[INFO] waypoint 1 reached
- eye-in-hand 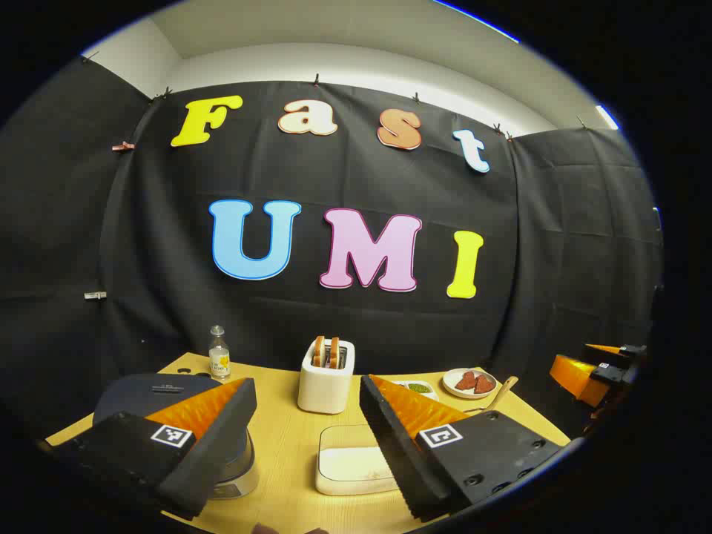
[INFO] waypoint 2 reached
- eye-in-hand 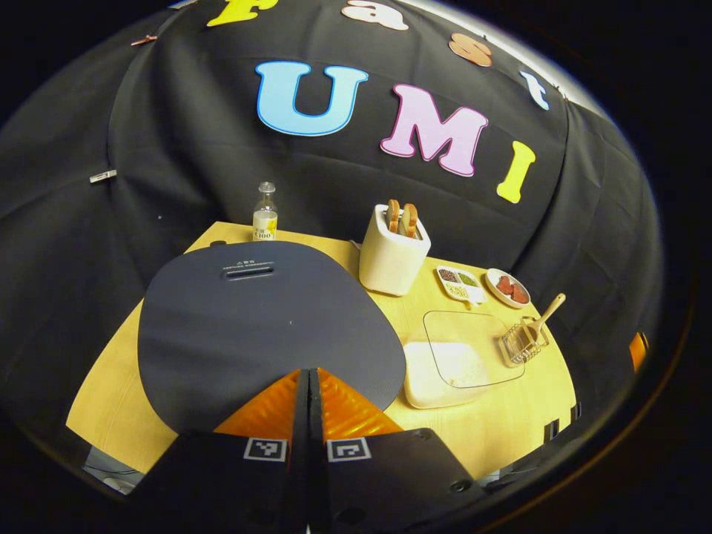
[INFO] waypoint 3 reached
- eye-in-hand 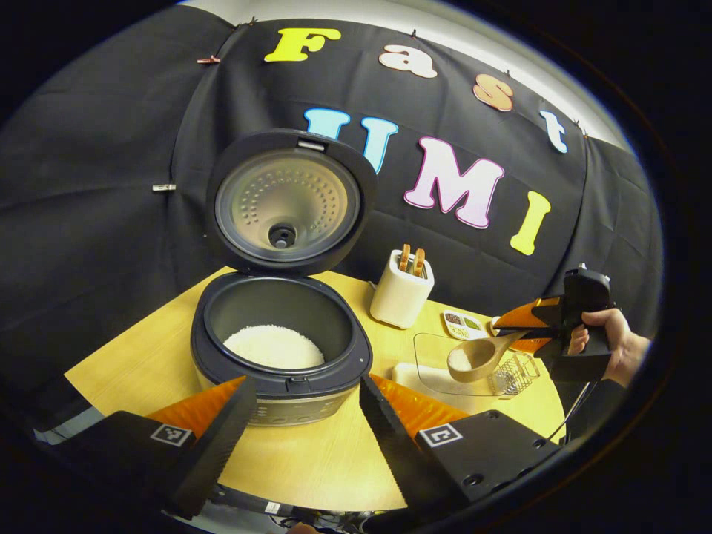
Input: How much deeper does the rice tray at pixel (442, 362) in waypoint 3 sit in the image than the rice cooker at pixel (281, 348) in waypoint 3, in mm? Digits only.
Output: 174
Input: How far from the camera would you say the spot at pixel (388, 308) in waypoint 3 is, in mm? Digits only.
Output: 601
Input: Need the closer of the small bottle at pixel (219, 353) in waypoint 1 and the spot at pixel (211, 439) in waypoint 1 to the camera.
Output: spot at pixel (211, 439) in waypoint 1
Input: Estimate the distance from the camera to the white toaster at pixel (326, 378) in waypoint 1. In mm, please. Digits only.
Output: 479
